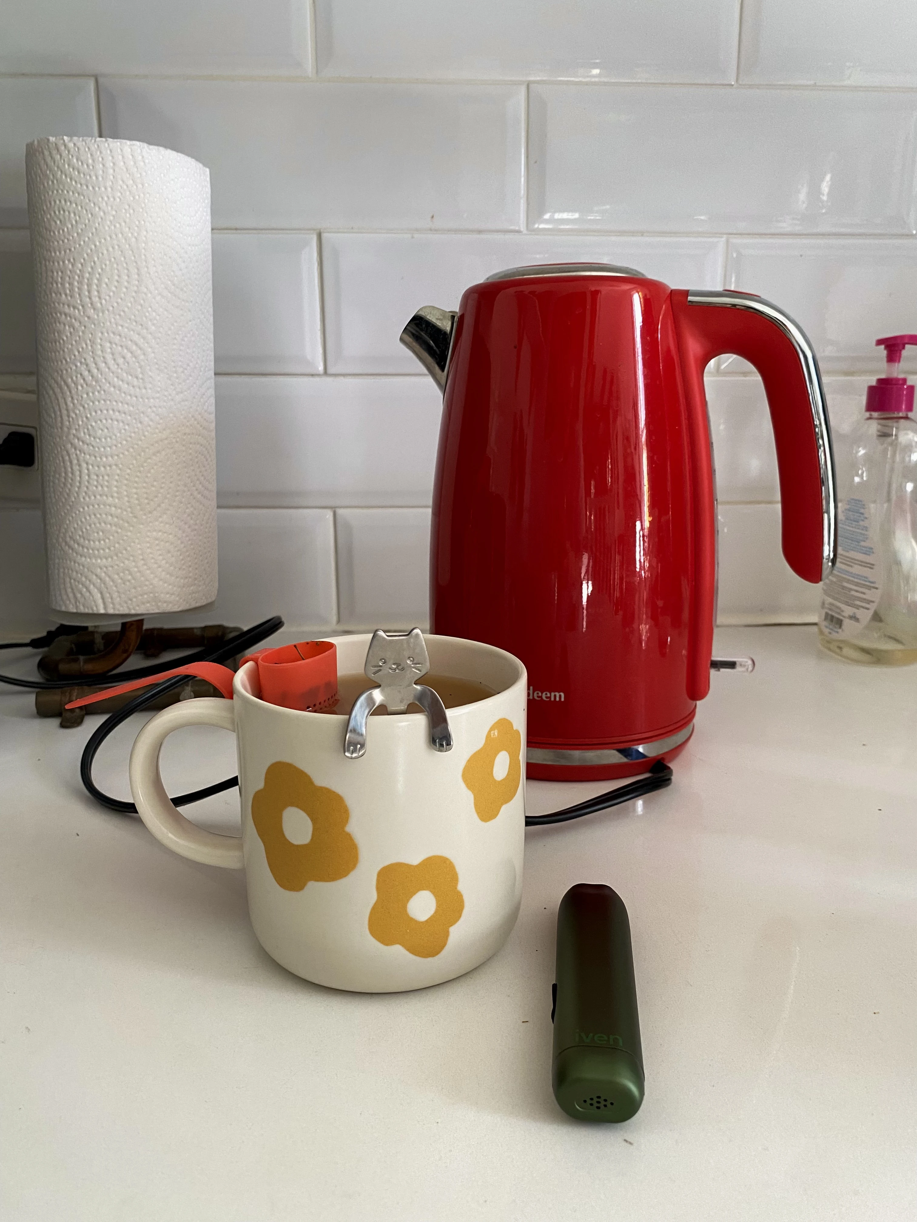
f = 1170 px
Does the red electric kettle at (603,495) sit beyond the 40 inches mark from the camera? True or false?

false

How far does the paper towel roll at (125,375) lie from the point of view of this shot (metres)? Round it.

0.59

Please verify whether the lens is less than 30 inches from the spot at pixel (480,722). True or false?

true

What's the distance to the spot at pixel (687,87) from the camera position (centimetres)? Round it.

70

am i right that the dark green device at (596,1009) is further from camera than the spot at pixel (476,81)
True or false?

false

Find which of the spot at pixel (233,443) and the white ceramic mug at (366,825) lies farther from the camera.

spot at pixel (233,443)

